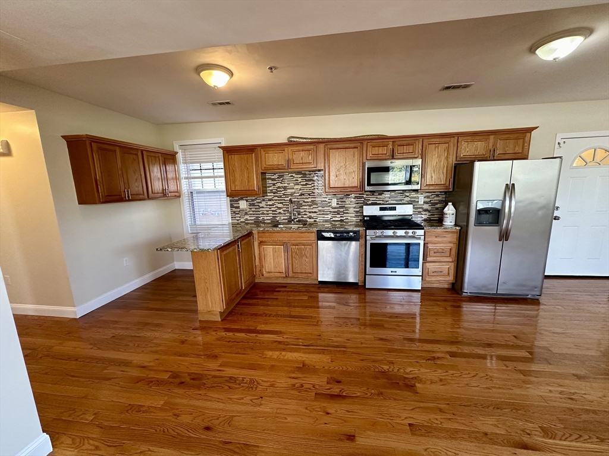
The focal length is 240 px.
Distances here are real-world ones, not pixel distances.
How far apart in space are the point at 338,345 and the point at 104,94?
3816mm

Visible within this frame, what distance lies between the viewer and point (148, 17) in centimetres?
122

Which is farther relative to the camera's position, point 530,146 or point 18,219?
point 530,146

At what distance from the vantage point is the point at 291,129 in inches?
157

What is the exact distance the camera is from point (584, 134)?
11.3 ft

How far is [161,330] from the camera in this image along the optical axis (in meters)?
2.58

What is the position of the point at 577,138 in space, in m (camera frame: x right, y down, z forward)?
(3.99, -1.32, 3.47)

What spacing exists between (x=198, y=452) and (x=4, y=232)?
3604 mm

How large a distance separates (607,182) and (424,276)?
3026mm

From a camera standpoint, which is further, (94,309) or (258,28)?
(94,309)

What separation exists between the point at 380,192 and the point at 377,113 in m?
1.25

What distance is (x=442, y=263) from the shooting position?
339 cm

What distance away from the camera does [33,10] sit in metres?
1.16

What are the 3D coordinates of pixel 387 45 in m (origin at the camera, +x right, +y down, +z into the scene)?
(0.68, -1.50, 1.95)

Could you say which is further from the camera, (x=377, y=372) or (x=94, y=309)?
(x=94, y=309)

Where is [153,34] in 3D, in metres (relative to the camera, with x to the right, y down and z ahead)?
(-0.86, -1.10, 1.35)

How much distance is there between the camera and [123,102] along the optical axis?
309 cm

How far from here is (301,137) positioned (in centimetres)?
386

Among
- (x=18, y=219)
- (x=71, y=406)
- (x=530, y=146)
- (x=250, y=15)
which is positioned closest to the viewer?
(x=250, y=15)

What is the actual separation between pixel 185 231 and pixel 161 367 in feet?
9.63

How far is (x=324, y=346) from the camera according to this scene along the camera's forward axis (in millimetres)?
2225

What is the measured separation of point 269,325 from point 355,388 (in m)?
1.16

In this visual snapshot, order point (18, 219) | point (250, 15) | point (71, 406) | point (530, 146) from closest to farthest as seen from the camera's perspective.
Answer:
point (250, 15), point (71, 406), point (18, 219), point (530, 146)
